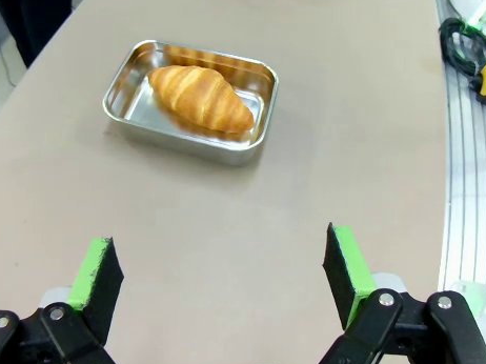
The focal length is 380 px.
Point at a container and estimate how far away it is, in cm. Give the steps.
Position in the image: (130, 103)
Endpoints: (177, 150), (202, 50)
Span in the image = √((202 − 177)² + (150 − 50)²) = 103 px
Real span ≈ 12.9 cm
Distance from the camera = focal length × real span ÷ span in the image = 380 × 12.9 ÷ 103 = 47.6 cm
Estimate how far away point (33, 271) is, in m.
0.362
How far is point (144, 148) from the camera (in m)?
0.448
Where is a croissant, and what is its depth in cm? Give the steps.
Position in the image: (196, 93)
Endpoints: (149, 76), (251, 114)
Span in the image = √((251 − 149)² + (114 − 76)²) = 109 px
Real span ≈ 13.6 cm
Distance from the camera = focal length × real span ÷ span in the image = 380 × 13.6 ÷ 109 = 47.4 cm
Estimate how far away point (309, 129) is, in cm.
46.7
